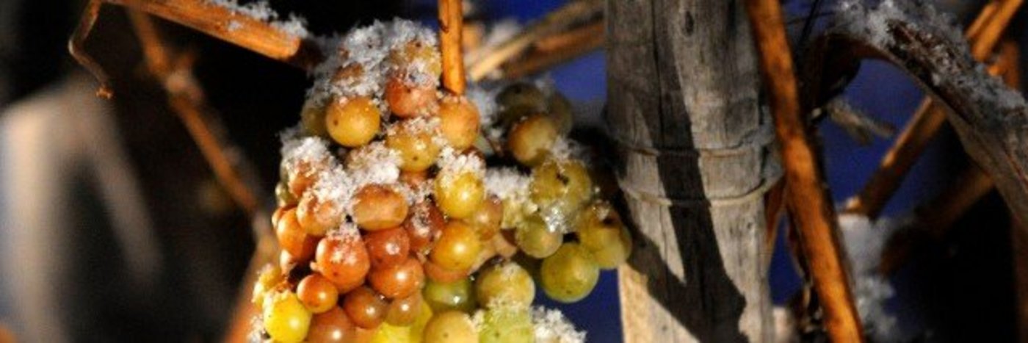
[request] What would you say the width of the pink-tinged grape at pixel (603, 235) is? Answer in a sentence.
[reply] The pink-tinged grape at pixel (603, 235) is approximately 1.4 centimetres in width.
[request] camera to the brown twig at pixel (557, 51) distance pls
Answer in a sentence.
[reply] The estimated depth of the brown twig at pixel (557, 51) from the camera is 44.3 centimetres.
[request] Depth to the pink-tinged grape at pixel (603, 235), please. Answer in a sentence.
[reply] The range from the camera to the pink-tinged grape at pixel (603, 235) is 33.7 centimetres.
